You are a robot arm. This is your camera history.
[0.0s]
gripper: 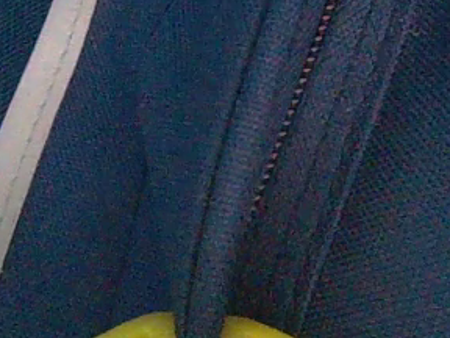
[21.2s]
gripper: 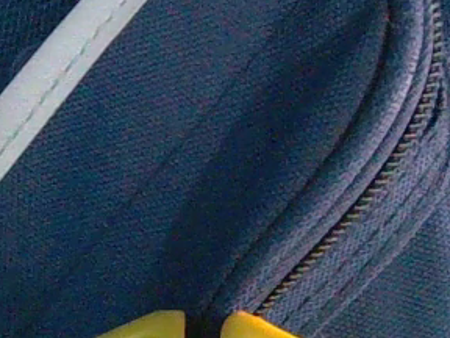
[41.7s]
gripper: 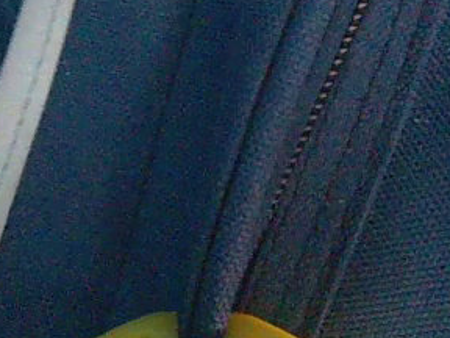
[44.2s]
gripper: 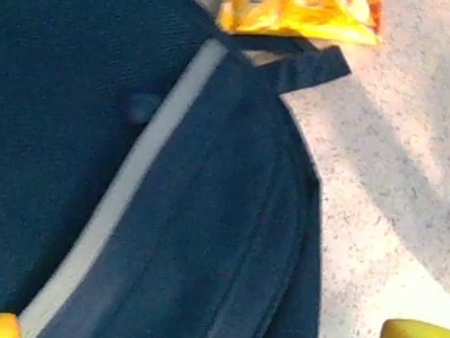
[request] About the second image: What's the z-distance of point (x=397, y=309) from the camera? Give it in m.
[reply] 0.136 m.
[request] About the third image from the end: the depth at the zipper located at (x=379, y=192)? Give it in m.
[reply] 0.121 m.
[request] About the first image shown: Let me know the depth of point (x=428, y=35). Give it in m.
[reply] 0.096 m.
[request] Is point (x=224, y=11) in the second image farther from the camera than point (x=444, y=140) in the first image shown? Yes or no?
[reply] Yes.
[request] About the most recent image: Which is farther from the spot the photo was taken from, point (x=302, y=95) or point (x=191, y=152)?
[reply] Point (x=302, y=95).
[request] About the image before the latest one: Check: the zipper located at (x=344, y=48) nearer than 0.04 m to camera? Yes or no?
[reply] No.
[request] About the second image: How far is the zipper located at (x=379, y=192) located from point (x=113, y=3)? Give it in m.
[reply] 0.063 m.
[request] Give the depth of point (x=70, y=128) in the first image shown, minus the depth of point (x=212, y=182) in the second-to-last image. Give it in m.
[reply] 0.029 m.
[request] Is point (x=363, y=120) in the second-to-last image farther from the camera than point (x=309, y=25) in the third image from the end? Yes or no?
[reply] No.
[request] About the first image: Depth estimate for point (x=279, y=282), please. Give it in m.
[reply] 0.089 m.
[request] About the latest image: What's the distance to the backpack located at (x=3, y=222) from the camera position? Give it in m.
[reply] 0.211 m.
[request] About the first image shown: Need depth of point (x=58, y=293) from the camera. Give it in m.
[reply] 0.113 m.
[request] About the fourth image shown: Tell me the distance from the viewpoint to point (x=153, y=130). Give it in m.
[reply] 0.245 m.
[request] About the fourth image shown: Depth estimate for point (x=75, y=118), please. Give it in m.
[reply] 0.236 m.
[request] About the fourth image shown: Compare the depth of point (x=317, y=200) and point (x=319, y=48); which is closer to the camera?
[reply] Point (x=317, y=200).
